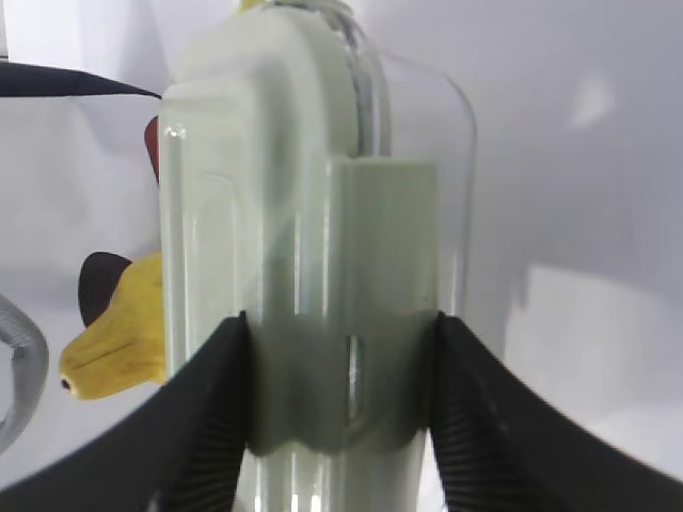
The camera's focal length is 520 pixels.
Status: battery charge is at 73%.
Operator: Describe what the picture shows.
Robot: Two dark gripper fingers reach toward a pale green, plastic-looking object on a white surface, with a yellow item and other things partly visible on the left.
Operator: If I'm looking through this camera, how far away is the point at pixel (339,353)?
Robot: roughly 100 mm
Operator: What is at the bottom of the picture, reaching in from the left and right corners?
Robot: Those are the dark fingers of a gripper.
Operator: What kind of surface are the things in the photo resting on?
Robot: They are resting on a smooth, white, slightly shiny surface.
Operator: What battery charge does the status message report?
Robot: The battery charge is reported as 73%.
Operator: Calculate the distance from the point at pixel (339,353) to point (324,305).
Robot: roughly 10 mm
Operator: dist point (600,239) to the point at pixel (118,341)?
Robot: roughly 207 mm
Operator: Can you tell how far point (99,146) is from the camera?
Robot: roughly 309 mm
